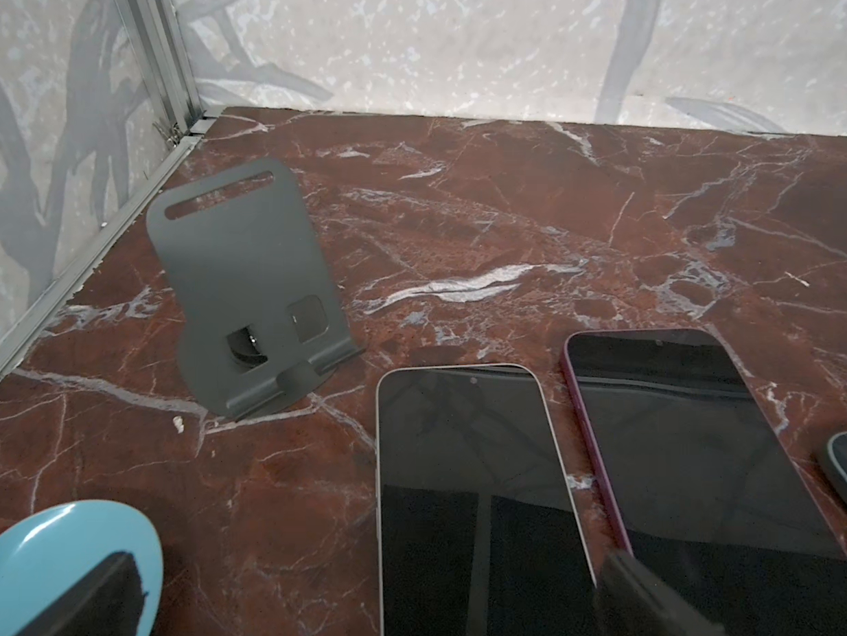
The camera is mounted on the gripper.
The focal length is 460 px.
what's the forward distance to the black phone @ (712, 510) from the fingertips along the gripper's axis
5.7 cm
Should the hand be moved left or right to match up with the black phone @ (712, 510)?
Right
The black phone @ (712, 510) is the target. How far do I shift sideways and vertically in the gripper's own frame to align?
Right: 12.6 cm, then down: 4.6 cm
